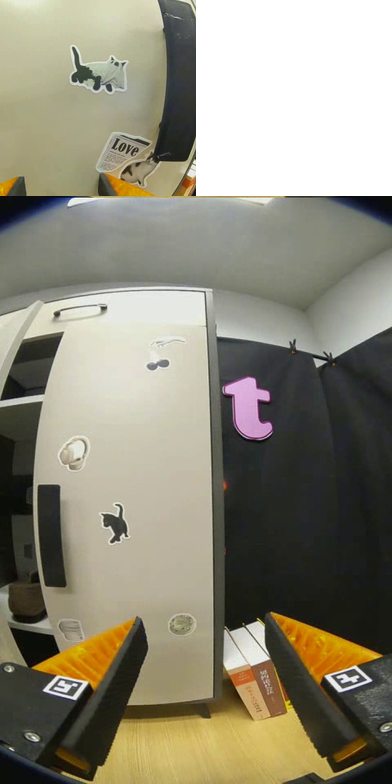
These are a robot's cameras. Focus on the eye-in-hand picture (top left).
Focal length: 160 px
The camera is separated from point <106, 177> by 13.5 centimeters.
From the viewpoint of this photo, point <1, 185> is 9.5 centimeters away.
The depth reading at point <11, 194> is 8.5 centimeters.
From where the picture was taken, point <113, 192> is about 10.6 centimeters away.
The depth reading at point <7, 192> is 8.8 centimeters.
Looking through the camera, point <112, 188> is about 11.3 centimeters away.
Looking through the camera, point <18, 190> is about 9.8 centimeters away.
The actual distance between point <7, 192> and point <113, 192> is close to 8.8 centimeters.
